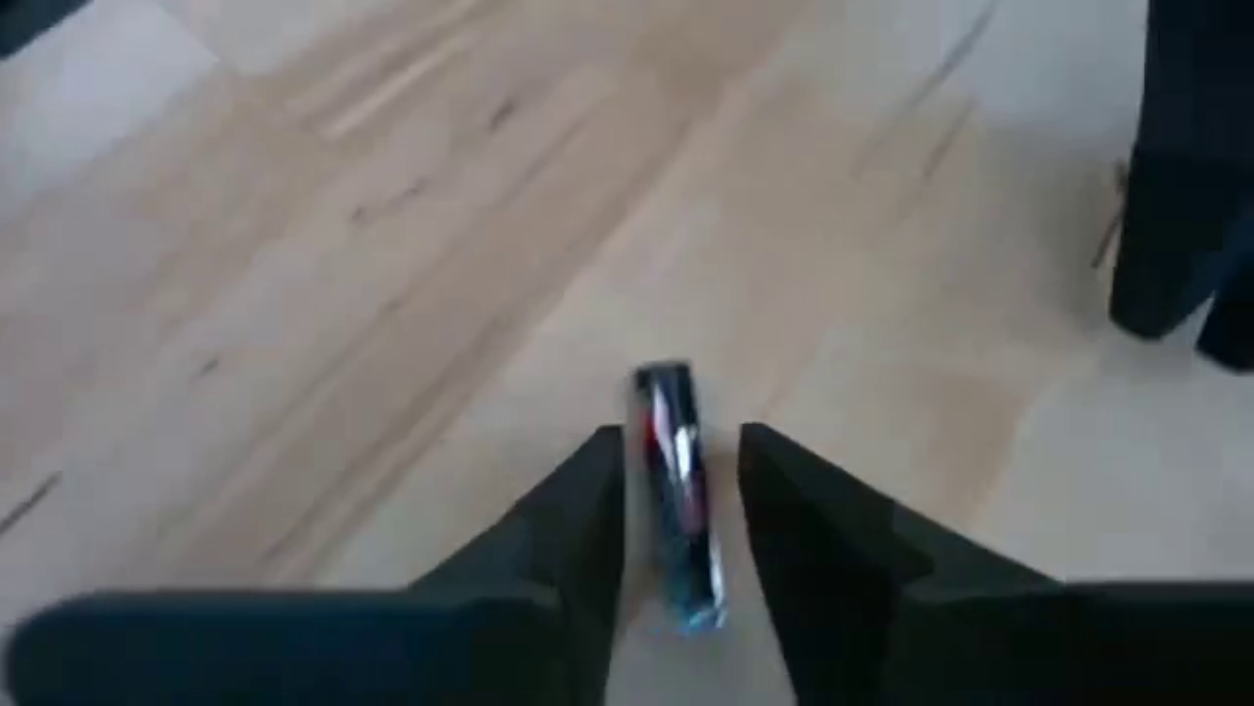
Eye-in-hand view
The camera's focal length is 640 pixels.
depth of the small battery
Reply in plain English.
3.8 inches, roughly.
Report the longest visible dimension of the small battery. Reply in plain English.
1.6 inches end to end.
